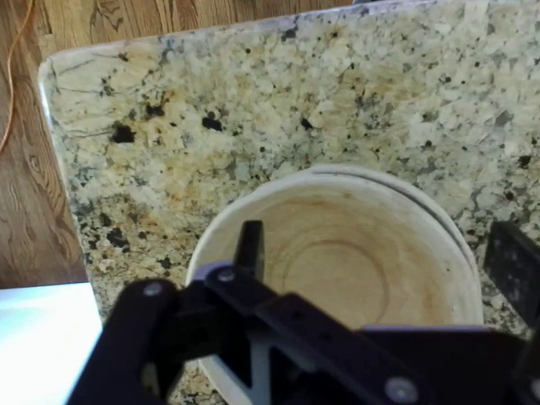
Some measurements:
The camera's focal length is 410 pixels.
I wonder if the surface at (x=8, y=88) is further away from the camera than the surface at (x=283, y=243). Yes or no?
yes

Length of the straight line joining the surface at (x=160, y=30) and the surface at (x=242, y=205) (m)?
1.258 metres

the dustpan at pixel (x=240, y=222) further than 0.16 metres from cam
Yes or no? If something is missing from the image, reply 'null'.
null

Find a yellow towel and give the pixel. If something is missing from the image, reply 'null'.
null

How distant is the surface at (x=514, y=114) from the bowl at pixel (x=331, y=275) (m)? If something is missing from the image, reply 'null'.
approx 0.188 metres

